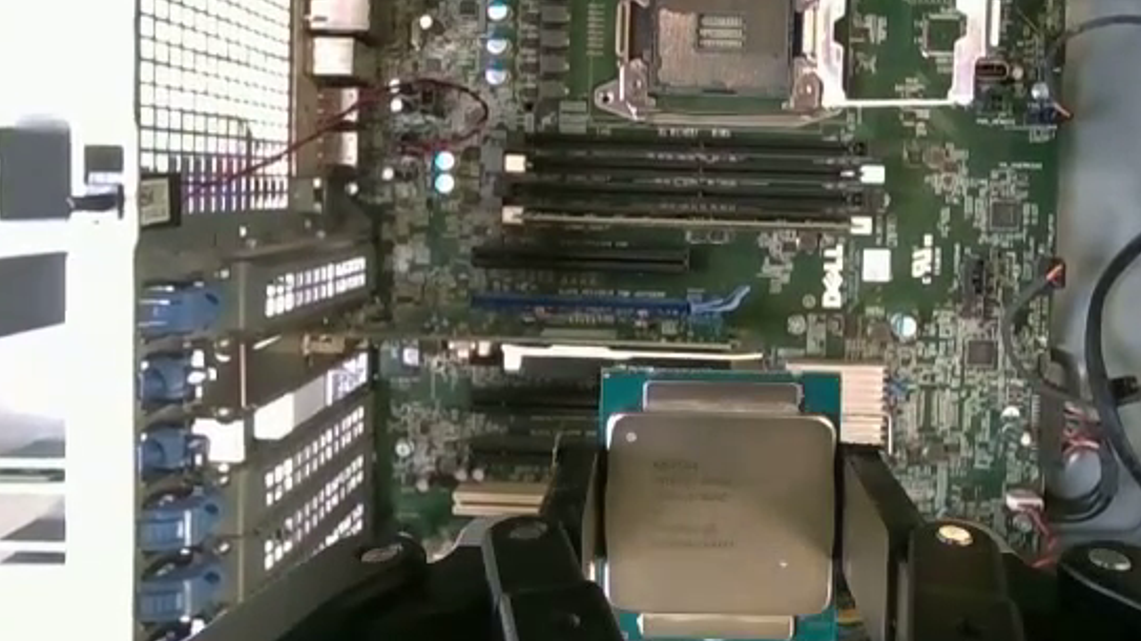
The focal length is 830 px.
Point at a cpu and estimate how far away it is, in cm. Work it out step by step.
Position in the image: (717, 518)
Edges: (712, 636), (718, 372)
Size in pixels = sqrt((718 - 712)**2 + (636 - 372)**2) = 264 px
True size ~ 4.9 cm
Depth = focal length * true size / size in pixels = 830 * 4.9 / 264 = 15.4 cm
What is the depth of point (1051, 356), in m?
0.36
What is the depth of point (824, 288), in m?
0.35
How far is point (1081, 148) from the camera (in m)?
0.36
